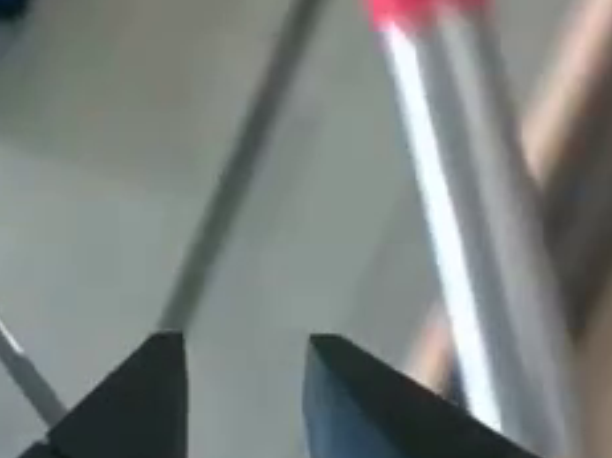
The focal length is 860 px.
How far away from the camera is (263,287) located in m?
1.496

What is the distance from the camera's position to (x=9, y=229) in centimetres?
216.1

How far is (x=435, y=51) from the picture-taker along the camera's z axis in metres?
0.140

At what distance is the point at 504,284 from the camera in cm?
13.5

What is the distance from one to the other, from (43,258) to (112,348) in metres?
0.388

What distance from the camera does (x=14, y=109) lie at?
2282mm

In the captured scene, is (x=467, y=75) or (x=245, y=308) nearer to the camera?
(x=467, y=75)

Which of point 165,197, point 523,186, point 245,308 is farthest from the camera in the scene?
point 165,197

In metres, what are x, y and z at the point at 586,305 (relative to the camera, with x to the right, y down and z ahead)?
(0.068, 0.019, 0.226)

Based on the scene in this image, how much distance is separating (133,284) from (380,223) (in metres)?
0.634

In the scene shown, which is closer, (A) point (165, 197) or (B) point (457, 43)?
(B) point (457, 43)

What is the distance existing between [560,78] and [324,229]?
1190 mm

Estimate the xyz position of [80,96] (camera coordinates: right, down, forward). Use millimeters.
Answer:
(-554, -326, 2047)

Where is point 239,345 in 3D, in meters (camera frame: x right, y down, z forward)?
(-0.121, 0.204, 1.510)

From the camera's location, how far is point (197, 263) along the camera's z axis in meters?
1.627

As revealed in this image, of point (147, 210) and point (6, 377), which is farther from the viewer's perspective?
point (6, 377)

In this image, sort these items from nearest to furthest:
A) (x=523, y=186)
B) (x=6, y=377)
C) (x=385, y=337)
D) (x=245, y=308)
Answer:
(x=523, y=186) < (x=385, y=337) < (x=245, y=308) < (x=6, y=377)

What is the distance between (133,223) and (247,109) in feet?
1.241

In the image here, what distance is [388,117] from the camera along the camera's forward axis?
1.377 meters

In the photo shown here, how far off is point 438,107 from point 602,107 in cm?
10.2

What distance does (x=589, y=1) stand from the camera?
0.234 meters

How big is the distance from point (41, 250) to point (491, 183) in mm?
2021

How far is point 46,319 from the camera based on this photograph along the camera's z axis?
6.419 ft
